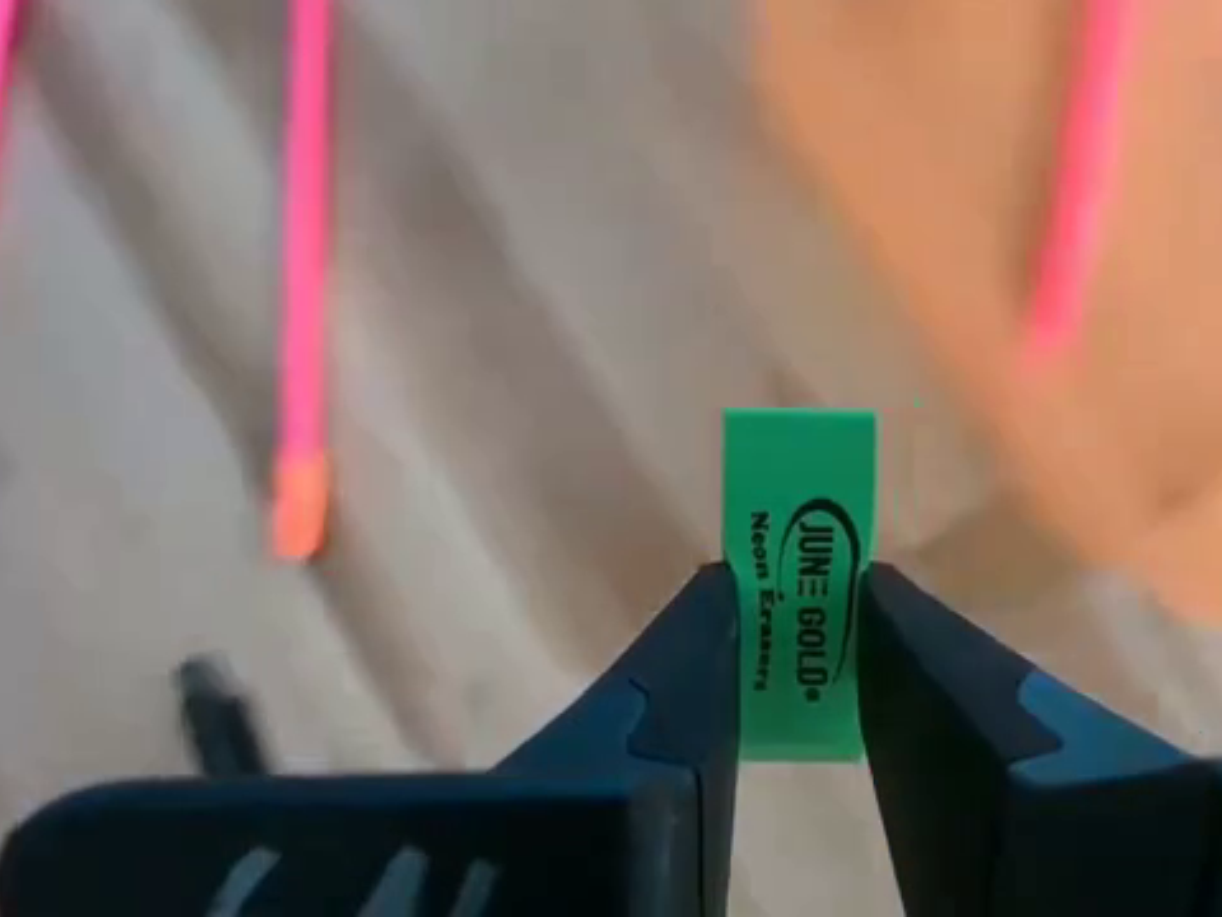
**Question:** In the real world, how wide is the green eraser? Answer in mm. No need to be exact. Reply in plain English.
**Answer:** Something like 15mm.

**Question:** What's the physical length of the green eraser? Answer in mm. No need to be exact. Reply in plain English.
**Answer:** I make the green eraser about 43mm.

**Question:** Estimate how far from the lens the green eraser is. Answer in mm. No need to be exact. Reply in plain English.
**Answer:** I'd estimate 101mm.

